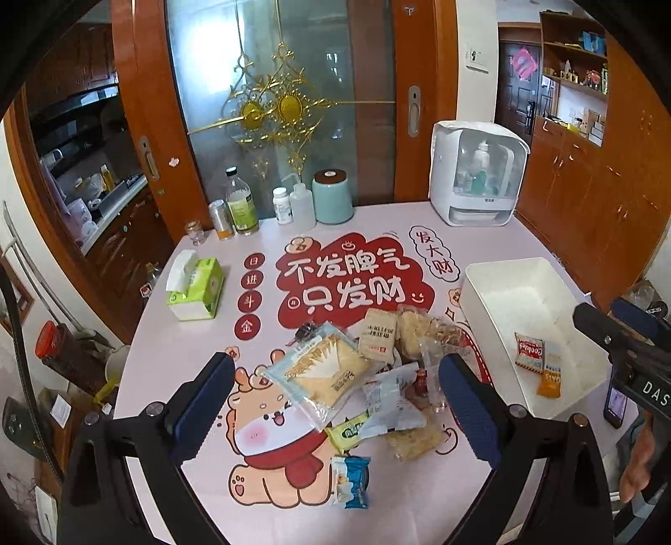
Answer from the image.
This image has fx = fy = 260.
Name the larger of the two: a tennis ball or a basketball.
A basketball
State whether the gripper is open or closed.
Open
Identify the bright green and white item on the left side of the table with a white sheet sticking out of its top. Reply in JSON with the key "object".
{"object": "tissue pack"}
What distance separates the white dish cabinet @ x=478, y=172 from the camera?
around 585 mm
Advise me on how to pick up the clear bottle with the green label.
Grip its sides gently, keep it upright
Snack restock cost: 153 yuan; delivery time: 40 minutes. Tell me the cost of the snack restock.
The snack restock cost 153 yuan.
